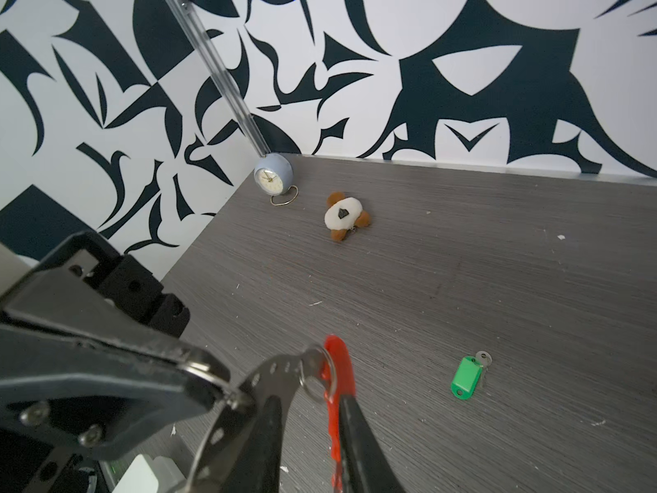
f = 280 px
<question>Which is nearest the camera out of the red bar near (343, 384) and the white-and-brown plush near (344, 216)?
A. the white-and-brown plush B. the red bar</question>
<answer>B</answer>
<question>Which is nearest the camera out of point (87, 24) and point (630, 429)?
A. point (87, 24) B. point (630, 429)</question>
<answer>B</answer>
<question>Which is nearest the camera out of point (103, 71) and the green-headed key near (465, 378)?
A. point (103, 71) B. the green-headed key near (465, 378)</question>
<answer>B</answer>
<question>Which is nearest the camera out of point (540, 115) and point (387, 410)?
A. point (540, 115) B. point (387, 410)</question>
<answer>B</answer>
